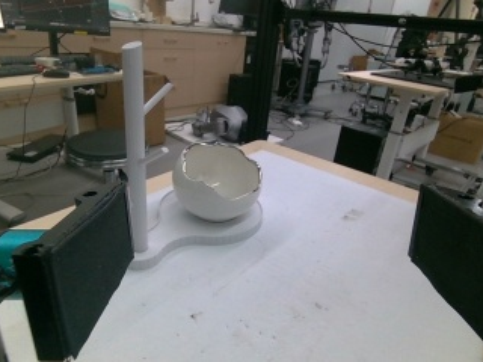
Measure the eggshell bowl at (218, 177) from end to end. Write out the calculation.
Real size: about 13.2 cm
Edges: (172, 182), (260, 182)
Apparent size = 260 - 172 = 88 px
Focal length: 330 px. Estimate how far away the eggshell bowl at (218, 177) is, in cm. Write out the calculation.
Depth = focal length * real size / apparent size = 330 * 13.2 / 88 = 49.5 cm
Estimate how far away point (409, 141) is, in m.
2.306
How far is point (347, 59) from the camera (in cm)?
488.7
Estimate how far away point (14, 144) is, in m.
2.223
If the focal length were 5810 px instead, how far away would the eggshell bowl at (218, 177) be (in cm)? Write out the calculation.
Depth = focal length * real size / apparent size = 5810 * 13.2 / 88 = 871.5 cm
